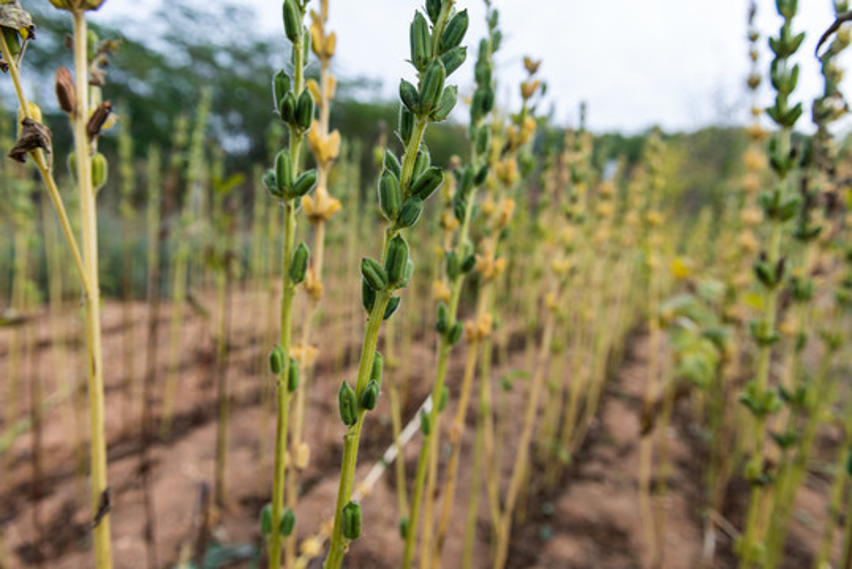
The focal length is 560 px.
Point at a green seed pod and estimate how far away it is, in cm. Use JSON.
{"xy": [419, 41], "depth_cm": 25.7}
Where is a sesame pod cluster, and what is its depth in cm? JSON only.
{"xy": [288, 179], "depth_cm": 29.8}
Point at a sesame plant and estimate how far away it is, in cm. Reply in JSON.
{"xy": [468, 263], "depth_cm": 40.8}
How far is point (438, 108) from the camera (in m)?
0.254
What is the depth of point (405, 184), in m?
0.255
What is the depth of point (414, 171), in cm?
25.6
